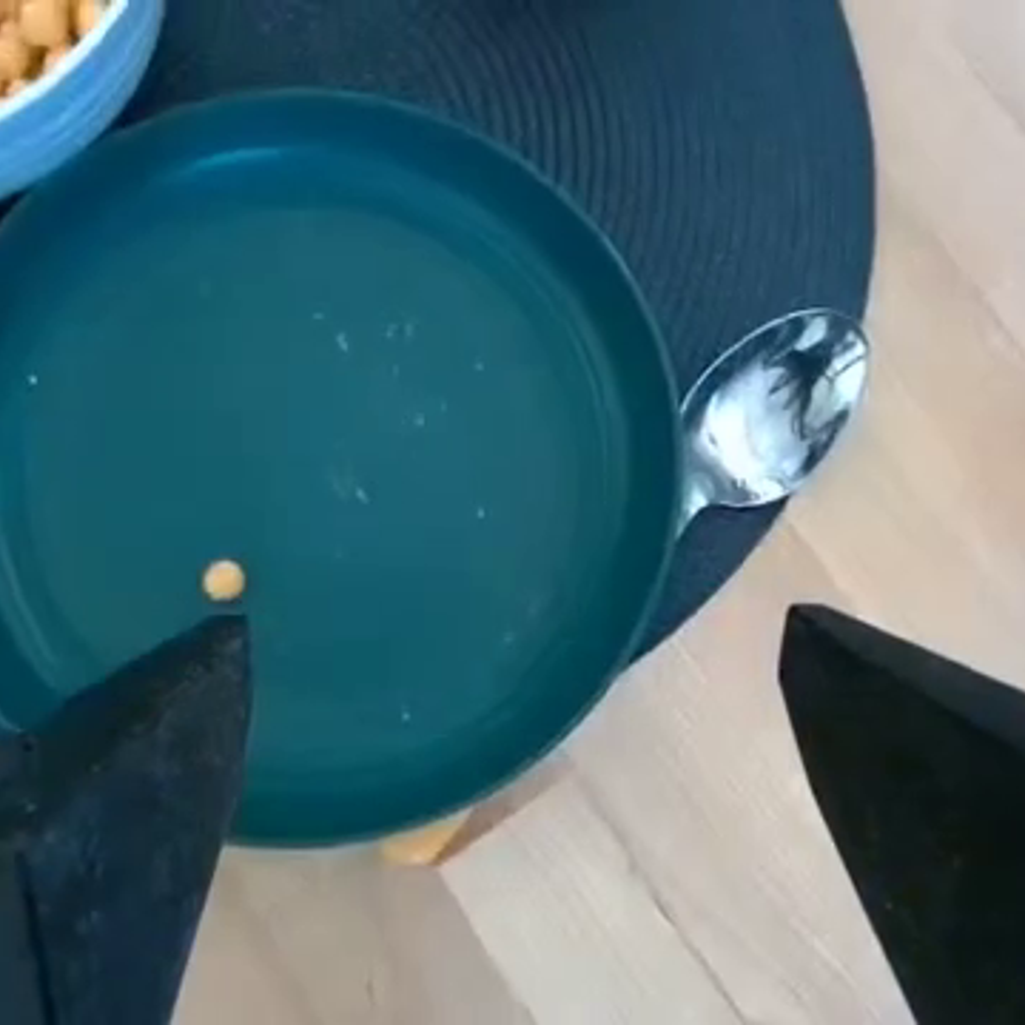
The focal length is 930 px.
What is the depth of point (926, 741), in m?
0.080
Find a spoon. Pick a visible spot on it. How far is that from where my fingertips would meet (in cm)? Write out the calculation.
Where the fingertips would meet: at (505, 668), depth: about 10.9 cm
Spoon: at (770, 408), depth: about 25.6 cm
Forward = object depth - fingertip depth = 25.6 - 10.9 = 14.7 cm
Right of the fingertips: about 8.8 cm
Down from the fingertips: about -4.7 cm
Distance = sqrt(forward^2 + right^2 + down^2) = sqrt(14.7^2 + 8.8^2 + (-4.7)^2) = 17.8 cm
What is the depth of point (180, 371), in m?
0.261
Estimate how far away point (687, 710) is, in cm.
25.8
